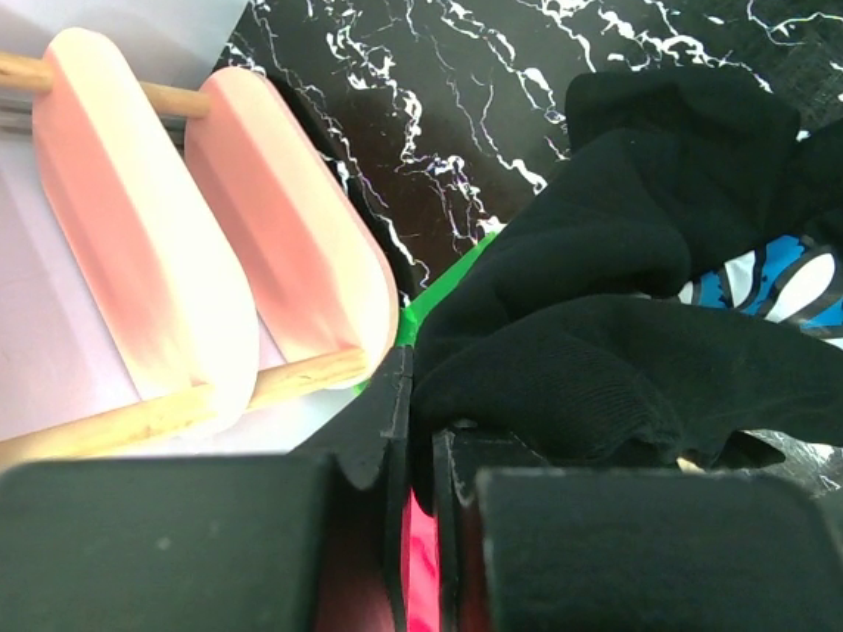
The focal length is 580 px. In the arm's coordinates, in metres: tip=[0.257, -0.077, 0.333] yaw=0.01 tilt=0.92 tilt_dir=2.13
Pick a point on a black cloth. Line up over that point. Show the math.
Black cloth: pixel (690, 171)
Where the gripper would land: (683, 270)
Gap right in the picture: about 0.013 m
Gap up in the picture: about 0.066 m
Picture right, in the arm's axes = (cos(yaw), sin(yaw)) = (cos(0.01), sin(0.01)) = (1.000, 0.010)
Picture up, in the arm's axes = (-sin(yaw), cos(yaw)) = (-0.010, 1.000)
Move = gap right * picture right + gap up * picture up = 0.013 * (1.000, 0.010) + 0.066 * (-0.010, 1.000) = (0.012, 0.066) m
Goal = tip + move = (0.257, -0.077) + (0.012, 0.066) = (0.269, -0.011) m
Distance to move = sqrt(0.012^2 + 0.066^2) = 0.067 m
Lined up before the move (within 0.02 m)? 0.067 >= 0.02, so no
